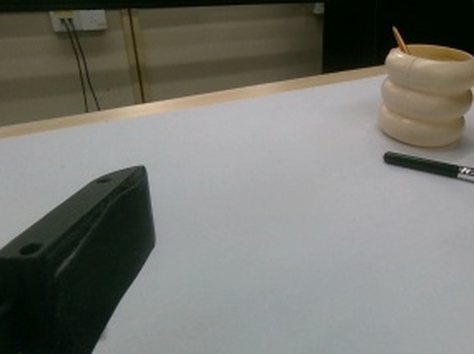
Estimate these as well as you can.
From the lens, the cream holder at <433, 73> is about 37 cm away.
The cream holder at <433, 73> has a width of 10 cm.
